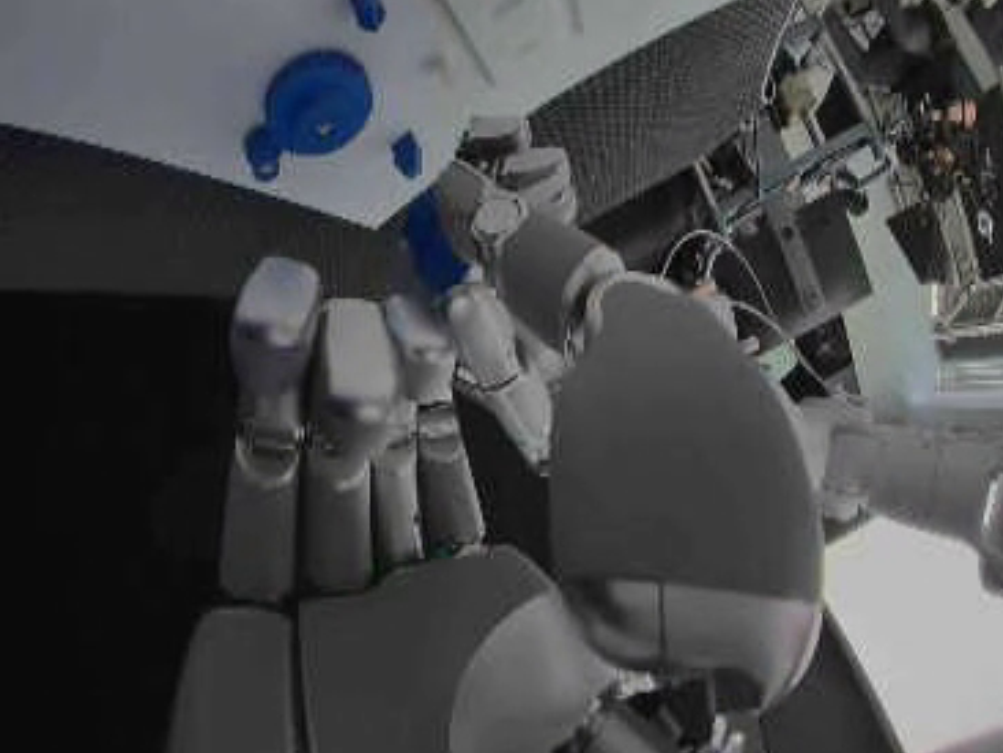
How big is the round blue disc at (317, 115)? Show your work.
Physical span ≈ 4.7 cm
Opposite edges: (317, 50), (317, 154)
Apparent span = 154 - 50 = 104 px
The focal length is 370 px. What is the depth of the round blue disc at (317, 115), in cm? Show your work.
Distance from the camera = focal length × physical span / apparent span = 370 × 4.7 / 104 = 16.7 cm
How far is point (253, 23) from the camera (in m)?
0.12
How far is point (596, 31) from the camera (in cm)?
21.5
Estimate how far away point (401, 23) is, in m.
0.16
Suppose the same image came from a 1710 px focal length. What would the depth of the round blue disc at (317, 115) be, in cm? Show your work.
Distance from the camera = focal length × physical span / apparent span = 1710 × 4.7 / 104 = 77.3 cm
